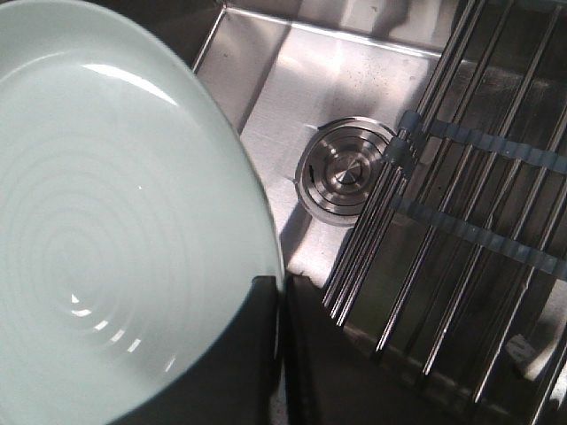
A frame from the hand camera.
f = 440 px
distance camera point (225, 374)

roughly 2.8 inches

The round steel drain near (345, 173) — depth?

roughly 20.2 inches

Distance, point (152, 363) to the round steel drain near (345, 173)?

roughly 15.3 inches

Taking 10 inches as the threshold, is the plate near (116, 222) beyond it from the camera? True or false?

false

Say the depth of point (162, 120).

roughly 5.9 inches

More than 13 inches between the camera and point (167, 307)? True or false?

false

